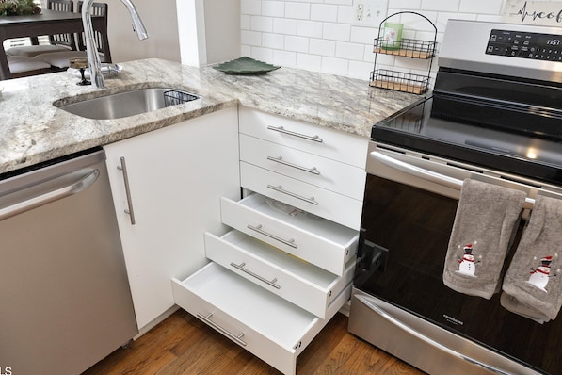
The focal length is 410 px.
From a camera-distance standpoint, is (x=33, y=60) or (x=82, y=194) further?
(x=33, y=60)

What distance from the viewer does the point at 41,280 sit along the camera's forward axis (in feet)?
3.76

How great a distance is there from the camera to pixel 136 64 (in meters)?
2.09

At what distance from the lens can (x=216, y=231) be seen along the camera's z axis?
5.79ft

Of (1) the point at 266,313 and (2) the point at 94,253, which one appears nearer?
(2) the point at 94,253

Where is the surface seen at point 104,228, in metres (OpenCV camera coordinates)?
(-0.54, 0.13, 1.28)

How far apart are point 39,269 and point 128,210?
0.30m

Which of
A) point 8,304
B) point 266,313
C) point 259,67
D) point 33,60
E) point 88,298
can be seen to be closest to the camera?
point 8,304

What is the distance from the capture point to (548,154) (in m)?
1.08

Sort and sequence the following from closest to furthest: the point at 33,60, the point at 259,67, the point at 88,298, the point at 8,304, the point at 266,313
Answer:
the point at 8,304, the point at 88,298, the point at 266,313, the point at 259,67, the point at 33,60

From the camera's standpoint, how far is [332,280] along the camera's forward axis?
62.6 inches

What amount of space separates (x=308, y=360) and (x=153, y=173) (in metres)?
0.88

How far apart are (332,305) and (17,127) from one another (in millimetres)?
1160

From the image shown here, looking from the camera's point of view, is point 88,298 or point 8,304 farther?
point 88,298

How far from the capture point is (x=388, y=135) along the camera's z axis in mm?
1240

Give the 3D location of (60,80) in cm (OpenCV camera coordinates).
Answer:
(-93, -45, 174)

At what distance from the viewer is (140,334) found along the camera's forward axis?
5.30 feet

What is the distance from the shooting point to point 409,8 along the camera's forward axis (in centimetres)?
169

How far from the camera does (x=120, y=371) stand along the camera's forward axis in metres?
1.48

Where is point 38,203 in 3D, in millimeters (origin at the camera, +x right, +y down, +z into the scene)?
(-628, 43, 1070)

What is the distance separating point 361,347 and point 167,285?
2.59 ft

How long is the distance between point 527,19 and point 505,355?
112cm

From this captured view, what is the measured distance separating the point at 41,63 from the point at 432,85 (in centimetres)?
307
